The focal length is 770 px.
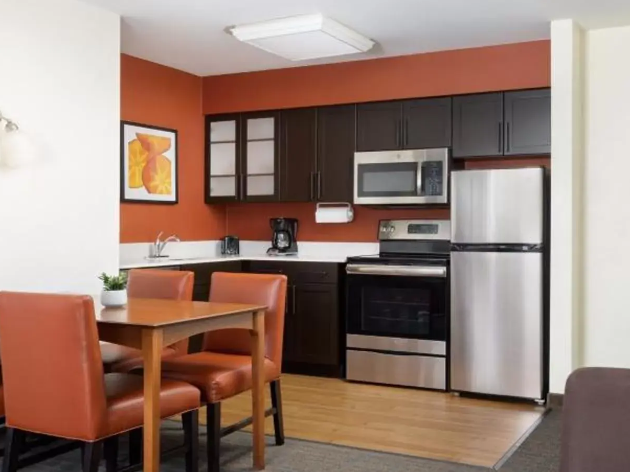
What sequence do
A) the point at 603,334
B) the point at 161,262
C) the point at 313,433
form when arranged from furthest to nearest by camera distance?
the point at 161,262, the point at 603,334, the point at 313,433

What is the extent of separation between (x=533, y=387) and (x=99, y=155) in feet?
10.4

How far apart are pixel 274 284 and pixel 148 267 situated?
2.15 meters

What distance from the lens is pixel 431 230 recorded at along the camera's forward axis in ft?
19.3

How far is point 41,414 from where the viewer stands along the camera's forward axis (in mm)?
2883

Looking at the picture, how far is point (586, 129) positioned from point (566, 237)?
2.72ft

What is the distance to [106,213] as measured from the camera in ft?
15.8

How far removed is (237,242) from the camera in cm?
682

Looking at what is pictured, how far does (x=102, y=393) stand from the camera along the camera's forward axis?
9.14 ft

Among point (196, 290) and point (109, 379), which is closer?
point (109, 379)

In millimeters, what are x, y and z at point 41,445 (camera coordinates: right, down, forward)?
(-1415, 1098, 3985)

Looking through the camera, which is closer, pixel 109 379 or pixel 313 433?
pixel 109 379

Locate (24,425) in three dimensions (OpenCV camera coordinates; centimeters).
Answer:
(-110, 73, 294)

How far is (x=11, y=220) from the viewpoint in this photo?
4178 millimetres

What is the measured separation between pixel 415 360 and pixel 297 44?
2363 mm

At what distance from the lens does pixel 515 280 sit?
5112 millimetres

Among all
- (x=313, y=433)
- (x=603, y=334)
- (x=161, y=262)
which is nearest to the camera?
(x=313, y=433)

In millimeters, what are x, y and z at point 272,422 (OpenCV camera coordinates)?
(-242, 1075, 4329)

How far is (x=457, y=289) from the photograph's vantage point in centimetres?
534

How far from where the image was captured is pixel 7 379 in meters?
2.98

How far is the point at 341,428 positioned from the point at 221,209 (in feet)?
10.3

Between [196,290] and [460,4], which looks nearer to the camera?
[460,4]

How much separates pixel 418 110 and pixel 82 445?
359 cm
